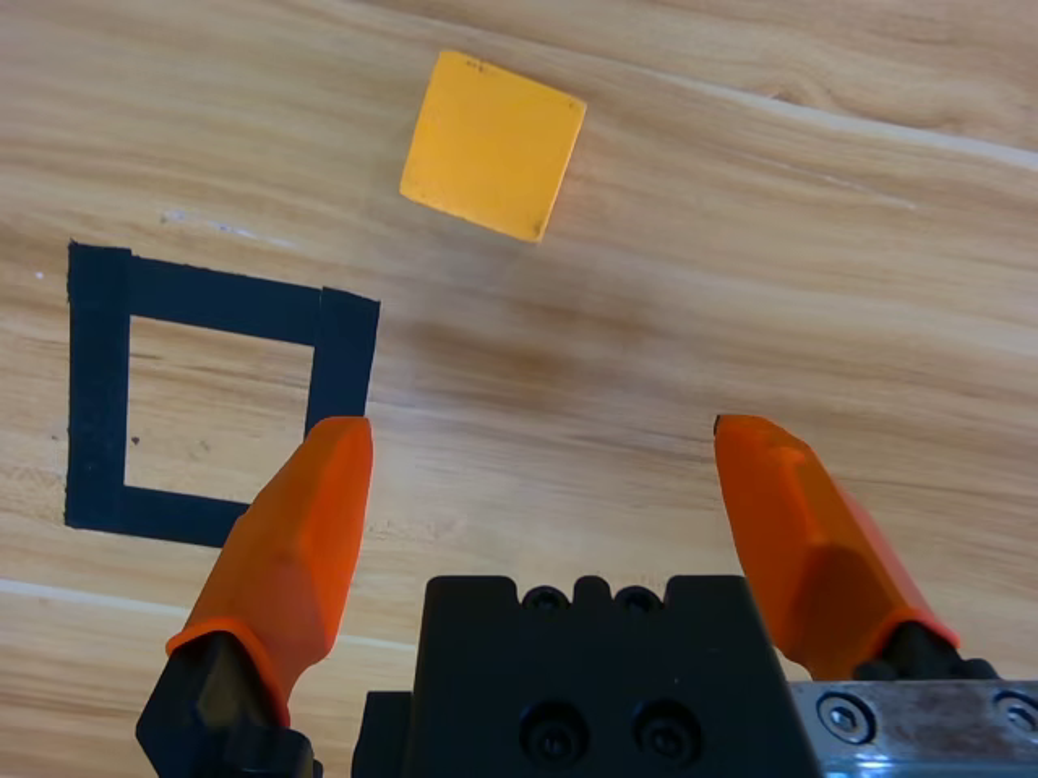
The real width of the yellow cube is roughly 40 millimeters.
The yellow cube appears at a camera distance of 164 millimeters.
